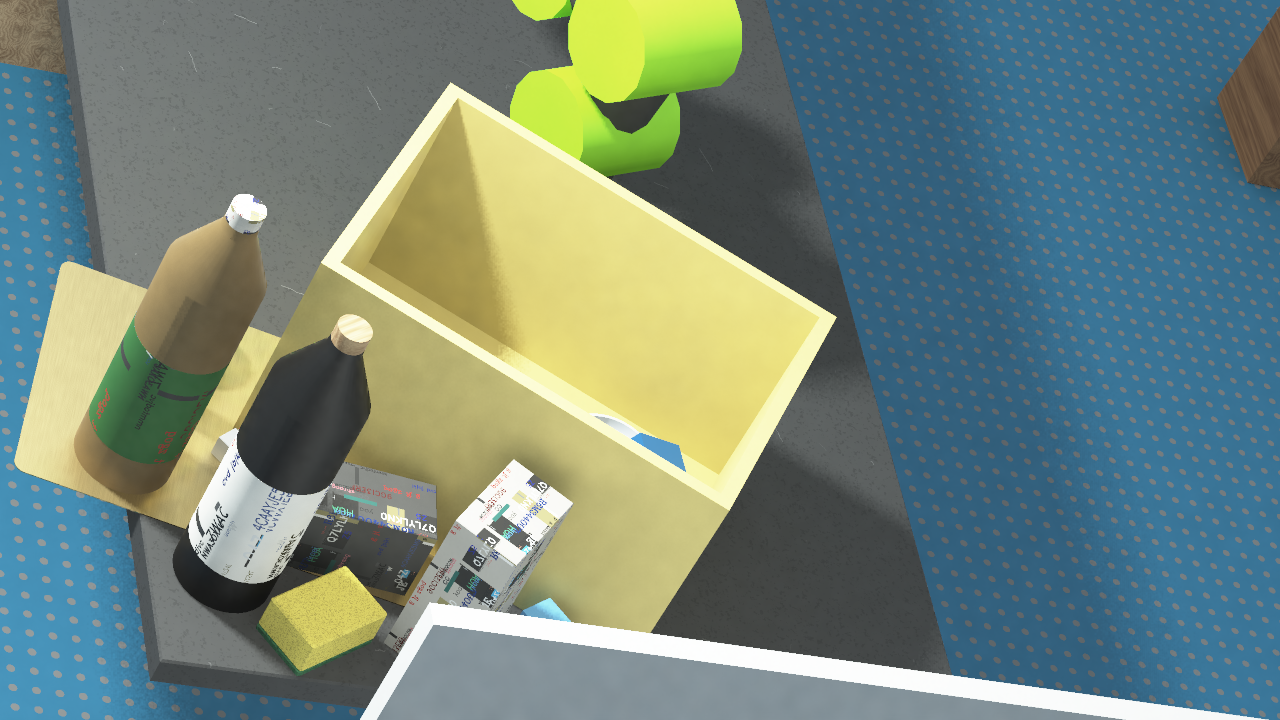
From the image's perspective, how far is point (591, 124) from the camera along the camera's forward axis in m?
4.303

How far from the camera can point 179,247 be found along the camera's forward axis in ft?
12.828

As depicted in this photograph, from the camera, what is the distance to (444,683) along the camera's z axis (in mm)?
3442

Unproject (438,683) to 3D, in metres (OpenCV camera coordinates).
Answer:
(-0.145, 0.233, 3.440)

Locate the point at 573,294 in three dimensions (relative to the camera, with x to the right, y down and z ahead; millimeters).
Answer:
(-60, -59, 4308)

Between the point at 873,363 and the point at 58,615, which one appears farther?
the point at 873,363

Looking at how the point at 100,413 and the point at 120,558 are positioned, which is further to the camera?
the point at 120,558

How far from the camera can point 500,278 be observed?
170.30 inches

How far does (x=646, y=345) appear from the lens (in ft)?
14.147

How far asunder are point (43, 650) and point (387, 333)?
1258 millimetres

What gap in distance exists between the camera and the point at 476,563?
3961 millimetres

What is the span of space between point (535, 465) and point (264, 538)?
255 millimetres

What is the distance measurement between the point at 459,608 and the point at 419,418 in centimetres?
67.2

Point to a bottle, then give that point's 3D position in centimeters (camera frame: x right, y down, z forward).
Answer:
(276, 471), at (-29.5, 9.1, 388.6)

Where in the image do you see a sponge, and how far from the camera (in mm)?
(321, 621), 3984 mm

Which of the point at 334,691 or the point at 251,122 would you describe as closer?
the point at 334,691

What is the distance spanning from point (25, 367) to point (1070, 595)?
135.0cm

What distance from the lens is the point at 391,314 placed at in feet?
13.166

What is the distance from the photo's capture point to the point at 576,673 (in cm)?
346.0
